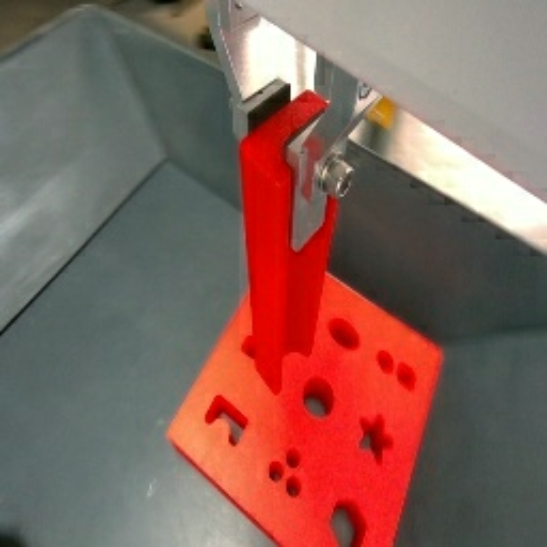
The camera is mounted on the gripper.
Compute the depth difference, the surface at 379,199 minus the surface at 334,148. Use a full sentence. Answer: The camera's distance to the surface at 379,199 is greater than its distance to the surface at 334,148 by 29.4 cm.
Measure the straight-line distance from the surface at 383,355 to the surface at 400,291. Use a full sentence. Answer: Taking depth into account, the surface at 383,355 and the surface at 400,291 are 9.0 cm apart.
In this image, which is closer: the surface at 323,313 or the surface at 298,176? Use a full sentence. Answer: Of the surface at 323,313 and the surface at 298,176, the lower depth value goes to the surface at 298,176.
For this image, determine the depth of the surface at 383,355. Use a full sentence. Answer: In camera coordinates, the surface at 383,355 has a depth of 39.7 cm.
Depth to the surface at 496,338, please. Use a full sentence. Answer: Along the camera's viewing axis, the surface at 496,338 is 39.8 cm out.
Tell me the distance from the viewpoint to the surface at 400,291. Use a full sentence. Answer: Judging by eye, the surface at 400,291 is 45.4 cm from the camera.
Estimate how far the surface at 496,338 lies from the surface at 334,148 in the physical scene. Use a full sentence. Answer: The segment joining the surface at 334,148 and the surface at 496,338 has a length of 38.7 cm.
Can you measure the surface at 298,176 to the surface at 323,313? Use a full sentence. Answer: The surface at 298,176 and the surface at 323,313 sit about 29.9 cm from each other.
